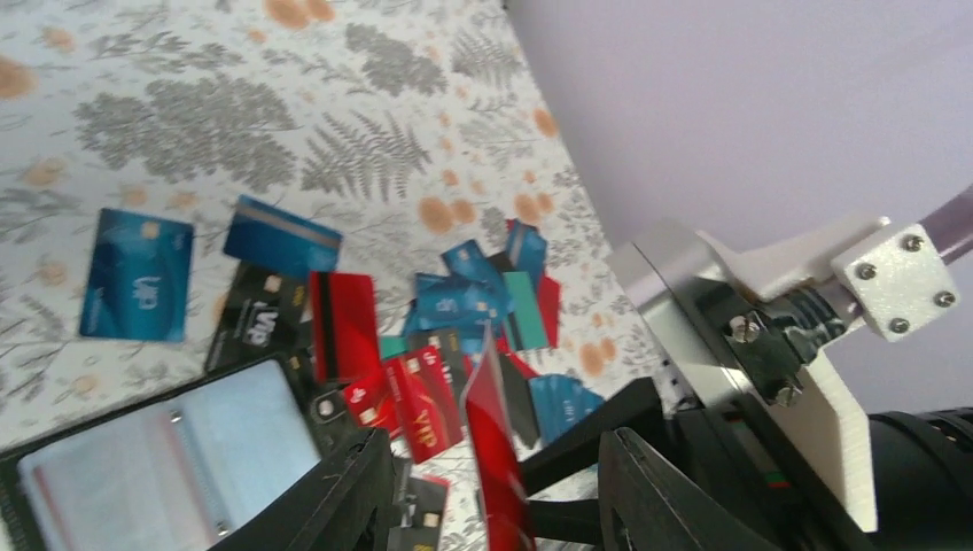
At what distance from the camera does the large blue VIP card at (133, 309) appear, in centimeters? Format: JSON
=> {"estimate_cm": 30.4}
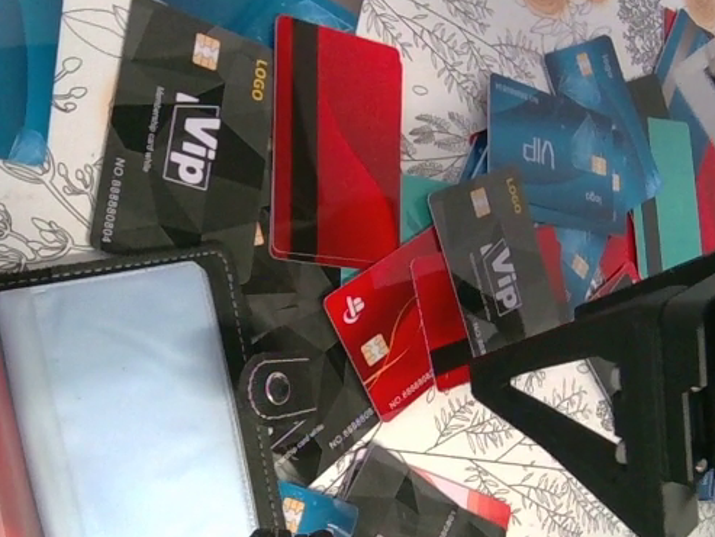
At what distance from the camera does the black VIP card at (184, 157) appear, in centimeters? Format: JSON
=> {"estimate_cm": 20.5}
